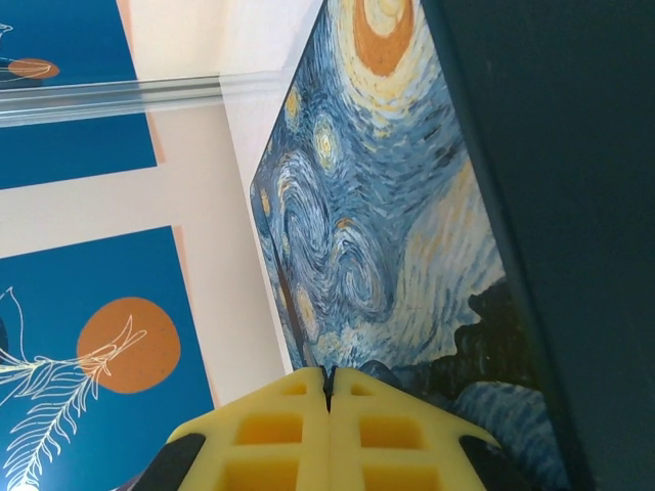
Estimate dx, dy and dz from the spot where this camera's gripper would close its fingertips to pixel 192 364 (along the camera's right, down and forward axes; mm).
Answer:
(-235, 177, 613)

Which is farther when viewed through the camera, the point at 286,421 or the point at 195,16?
the point at 195,16

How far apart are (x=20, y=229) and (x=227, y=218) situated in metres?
0.33

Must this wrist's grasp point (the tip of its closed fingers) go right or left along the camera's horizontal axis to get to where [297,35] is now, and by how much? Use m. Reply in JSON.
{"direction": "left", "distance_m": 0.023}

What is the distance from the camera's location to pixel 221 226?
0.73m

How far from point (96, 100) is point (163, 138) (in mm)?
116

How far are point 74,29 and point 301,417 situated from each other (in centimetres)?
61.1

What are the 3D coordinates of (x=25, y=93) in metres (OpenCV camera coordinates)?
(-0.466, -0.236, 0.617)

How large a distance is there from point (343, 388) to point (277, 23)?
0.34 metres

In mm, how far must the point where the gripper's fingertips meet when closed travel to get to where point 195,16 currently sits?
569

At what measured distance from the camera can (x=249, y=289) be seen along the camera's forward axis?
740 mm

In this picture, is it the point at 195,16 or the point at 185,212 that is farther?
the point at 185,212

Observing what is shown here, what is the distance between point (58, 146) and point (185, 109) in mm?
215

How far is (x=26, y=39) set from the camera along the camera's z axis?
0.50m

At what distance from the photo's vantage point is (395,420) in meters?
0.07

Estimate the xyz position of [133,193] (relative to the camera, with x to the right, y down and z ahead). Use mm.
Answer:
(-331, -89, 691)

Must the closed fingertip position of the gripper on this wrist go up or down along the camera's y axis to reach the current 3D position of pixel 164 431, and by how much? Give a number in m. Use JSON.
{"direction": "down", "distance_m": 0.287}

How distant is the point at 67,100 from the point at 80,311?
1.129 ft

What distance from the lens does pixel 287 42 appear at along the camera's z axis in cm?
33.0

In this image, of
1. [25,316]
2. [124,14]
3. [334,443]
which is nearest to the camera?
[334,443]

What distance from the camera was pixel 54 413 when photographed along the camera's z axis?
0.64 meters

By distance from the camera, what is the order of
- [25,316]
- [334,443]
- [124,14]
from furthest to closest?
[25,316] > [124,14] > [334,443]

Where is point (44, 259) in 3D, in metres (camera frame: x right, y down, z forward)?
(-0.455, 0.022, 0.645)

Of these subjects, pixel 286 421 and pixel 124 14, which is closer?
pixel 286 421

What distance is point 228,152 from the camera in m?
0.74

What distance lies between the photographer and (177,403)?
697 millimetres

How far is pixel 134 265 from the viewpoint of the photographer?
68.6 cm
